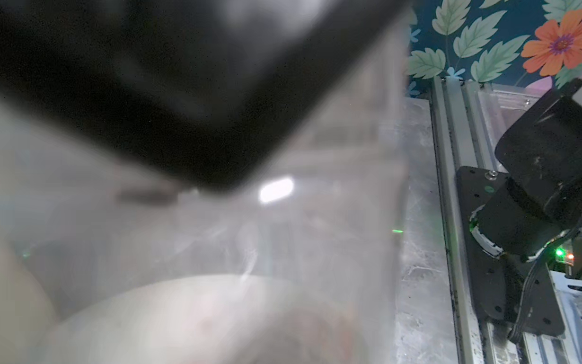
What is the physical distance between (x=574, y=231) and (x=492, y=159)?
6.28 inches

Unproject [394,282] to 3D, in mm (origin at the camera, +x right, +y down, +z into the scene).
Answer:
(107, 102, 346)

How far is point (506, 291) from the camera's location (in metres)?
0.34

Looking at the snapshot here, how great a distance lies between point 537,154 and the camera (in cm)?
29.8

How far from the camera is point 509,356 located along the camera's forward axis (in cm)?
30.8

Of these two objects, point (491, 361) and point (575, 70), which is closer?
point (491, 361)

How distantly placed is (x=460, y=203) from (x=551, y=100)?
0.15 m

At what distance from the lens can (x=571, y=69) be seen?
602 millimetres

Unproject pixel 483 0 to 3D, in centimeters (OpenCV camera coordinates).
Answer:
(27.7, -24.6, 55.6)

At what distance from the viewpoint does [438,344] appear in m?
0.31

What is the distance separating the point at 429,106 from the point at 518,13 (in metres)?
0.16

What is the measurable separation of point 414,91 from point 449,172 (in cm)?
22.6

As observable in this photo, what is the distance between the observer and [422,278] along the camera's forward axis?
356 mm

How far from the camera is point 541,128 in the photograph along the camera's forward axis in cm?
30.0

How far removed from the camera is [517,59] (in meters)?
0.60

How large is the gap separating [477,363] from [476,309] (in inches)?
1.96

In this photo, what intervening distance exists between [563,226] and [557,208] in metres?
0.02

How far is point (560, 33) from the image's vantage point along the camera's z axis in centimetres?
57.3

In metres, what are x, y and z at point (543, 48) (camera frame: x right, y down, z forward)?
(0.382, -0.187, 0.588)
